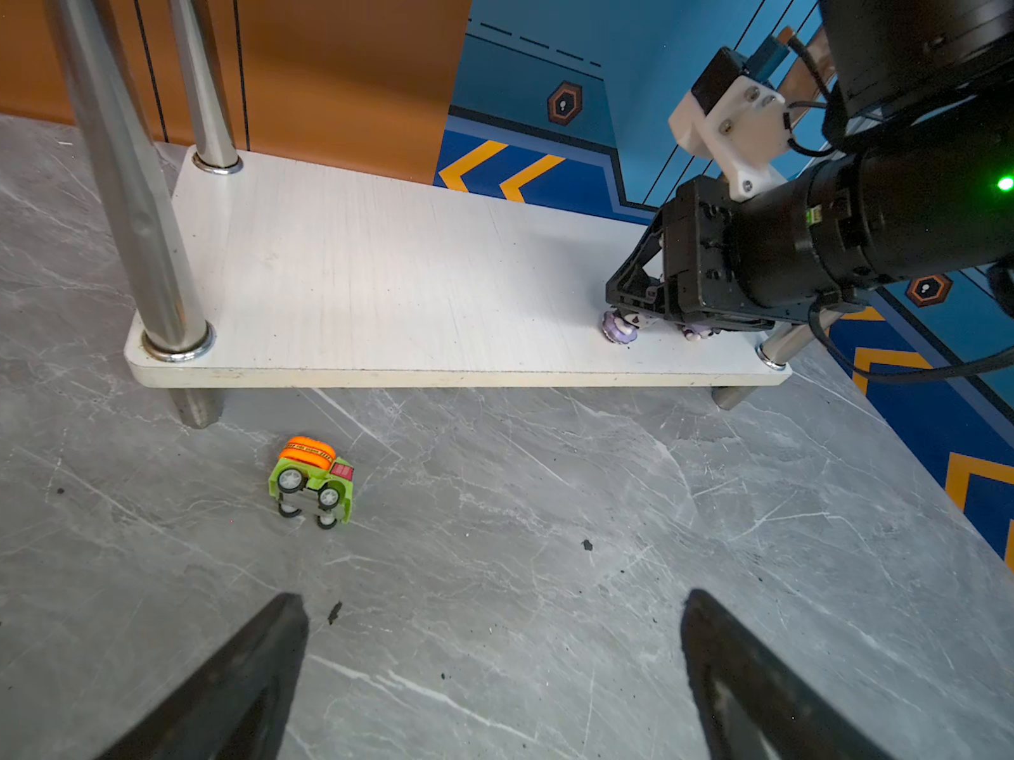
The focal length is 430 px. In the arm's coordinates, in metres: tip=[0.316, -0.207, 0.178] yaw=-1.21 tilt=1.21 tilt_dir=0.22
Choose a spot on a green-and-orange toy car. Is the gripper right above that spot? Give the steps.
Green-and-orange toy car: pixel (312, 473)
Where the gripper would land: (375, 707)
Offset right in the picture ≈ -0.055 m
Offset up in the picture ≈ 0.097 m
Picture right, in the arm's axes = (cos(yaw), sin(yaw)) = (cos(-1.21), sin(-1.21)) = (0.353, -0.936)
Picture up, in the arm's axes = (-sin(yaw), cos(yaw)) = (0.936, 0.353)
Move = offset right × picture right + offset up × picture up = -0.055 × (0.353, -0.936) + 0.097 × (0.936, 0.353) = (0.071, 0.086) m
Target = tip + move = (0.316, -0.207) + (0.071, 0.086) = (0.387, -0.121) m
Length of the move = √(0.071² + 0.086²) = 0.112 m
Lined up (within 0.02 m)? 0.112 ≥ 0.02, so no
